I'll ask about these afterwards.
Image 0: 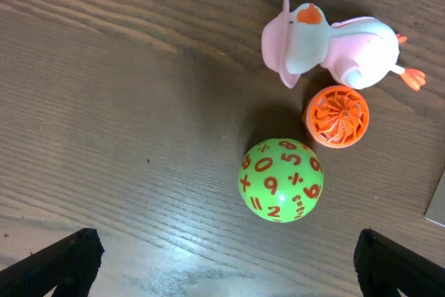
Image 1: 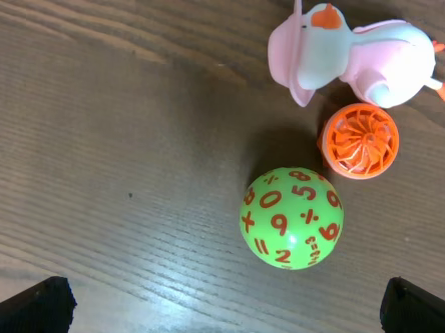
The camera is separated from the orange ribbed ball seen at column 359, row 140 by 0.218 m.
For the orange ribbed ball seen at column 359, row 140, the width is 0.052 m.
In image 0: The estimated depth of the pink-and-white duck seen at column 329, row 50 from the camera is 0.203 m.
